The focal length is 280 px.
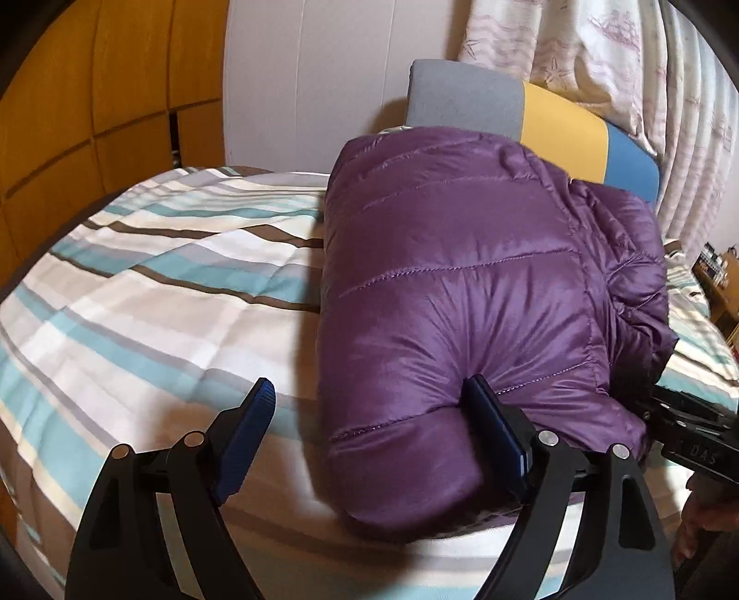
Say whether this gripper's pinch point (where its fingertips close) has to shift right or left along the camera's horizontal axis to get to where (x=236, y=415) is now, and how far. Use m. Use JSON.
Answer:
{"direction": "left", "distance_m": 0.045}

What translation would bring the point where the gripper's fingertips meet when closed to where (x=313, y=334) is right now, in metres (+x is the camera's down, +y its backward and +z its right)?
(-0.017, -0.055, -0.037)

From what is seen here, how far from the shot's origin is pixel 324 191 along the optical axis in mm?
349

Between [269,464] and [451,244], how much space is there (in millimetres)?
143

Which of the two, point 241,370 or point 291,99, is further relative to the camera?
point 291,99

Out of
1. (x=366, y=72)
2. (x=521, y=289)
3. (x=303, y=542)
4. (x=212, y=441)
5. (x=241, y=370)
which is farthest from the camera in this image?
(x=366, y=72)

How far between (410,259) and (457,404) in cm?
7.0

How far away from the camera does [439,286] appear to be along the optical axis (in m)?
0.123

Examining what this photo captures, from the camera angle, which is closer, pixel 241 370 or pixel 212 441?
pixel 212 441

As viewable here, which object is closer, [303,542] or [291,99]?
[303,542]

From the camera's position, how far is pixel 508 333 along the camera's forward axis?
0.388ft

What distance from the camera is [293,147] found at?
1185 millimetres

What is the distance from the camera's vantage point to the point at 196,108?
870 millimetres

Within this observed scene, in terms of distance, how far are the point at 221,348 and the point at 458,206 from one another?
17.3cm

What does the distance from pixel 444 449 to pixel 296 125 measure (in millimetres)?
1417

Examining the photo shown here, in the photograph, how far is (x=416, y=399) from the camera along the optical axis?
0.334ft

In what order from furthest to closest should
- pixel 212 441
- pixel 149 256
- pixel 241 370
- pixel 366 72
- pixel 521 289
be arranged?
pixel 366 72 > pixel 149 256 > pixel 241 370 > pixel 521 289 > pixel 212 441

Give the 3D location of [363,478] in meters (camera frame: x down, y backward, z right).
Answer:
(0.063, -0.092, -0.002)

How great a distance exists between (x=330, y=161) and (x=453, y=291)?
51.38 inches

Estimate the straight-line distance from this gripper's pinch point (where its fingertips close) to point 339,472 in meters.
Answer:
0.045

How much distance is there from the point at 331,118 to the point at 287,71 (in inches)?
13.07

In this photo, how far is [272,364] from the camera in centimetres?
16.3

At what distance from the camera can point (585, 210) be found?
0.542 feet

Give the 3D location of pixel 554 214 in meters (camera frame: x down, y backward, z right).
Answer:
(-0.063, -0.156, 0.125)

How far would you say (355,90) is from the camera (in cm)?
96.1

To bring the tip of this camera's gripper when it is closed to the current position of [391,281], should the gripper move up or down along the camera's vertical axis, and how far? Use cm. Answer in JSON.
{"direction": "up", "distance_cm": 4.7}

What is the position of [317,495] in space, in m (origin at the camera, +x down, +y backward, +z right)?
(0.088, -0.111, -0.025)
